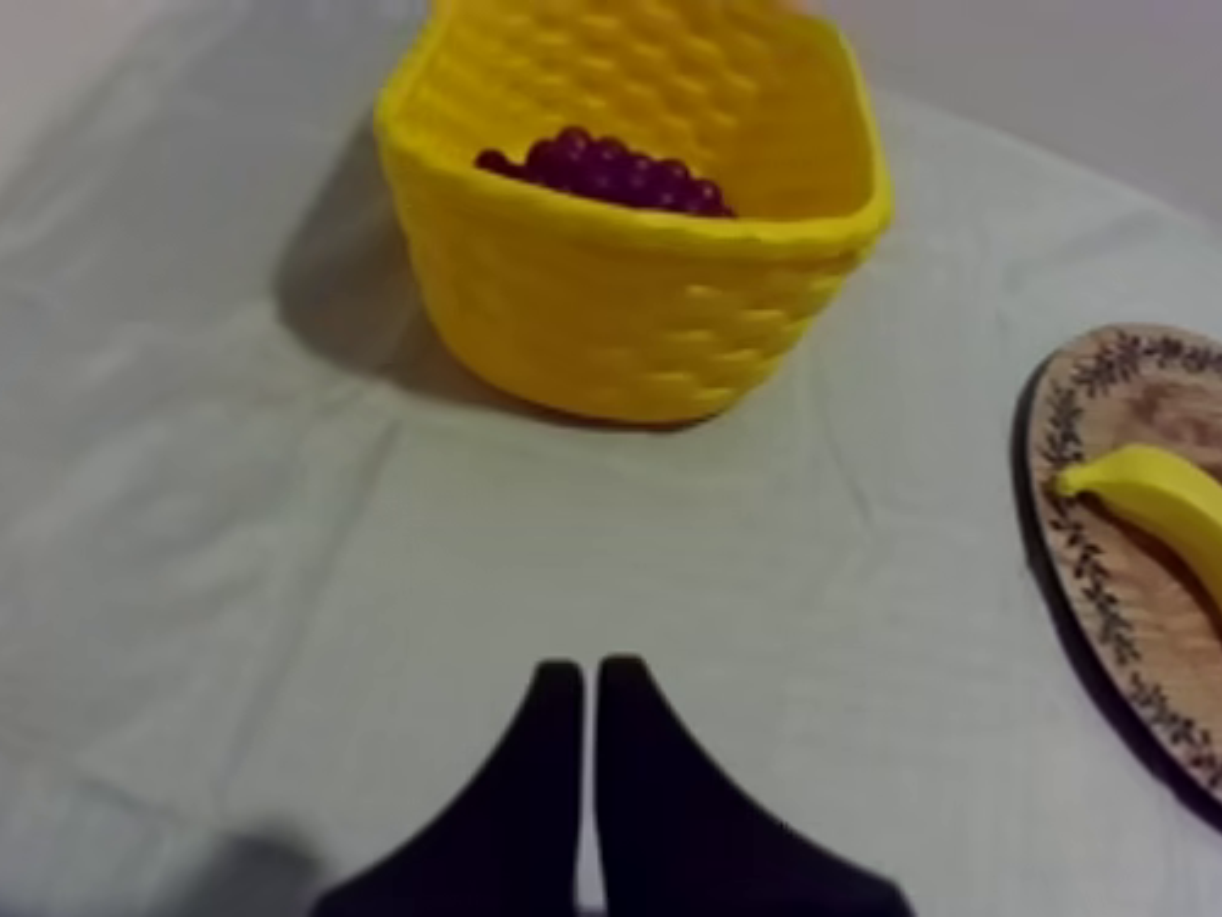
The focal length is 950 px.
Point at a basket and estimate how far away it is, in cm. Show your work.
Pixel: (628, 306)
Edges: (396, 213), (891, 213)
Apparent span = 891 - 396 = 495 px
True span ≈ 17.4 cm
Depth = focal length * true span / apparent span = 950 * 17.4 / 495 = 33.4 cm
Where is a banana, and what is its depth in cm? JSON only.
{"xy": [1206, 559], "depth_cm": 35.1}
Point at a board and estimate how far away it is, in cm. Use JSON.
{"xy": [1157, 593], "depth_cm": 35.4}
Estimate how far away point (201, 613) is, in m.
0.304
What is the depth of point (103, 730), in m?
0.271
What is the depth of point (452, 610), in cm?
31.9
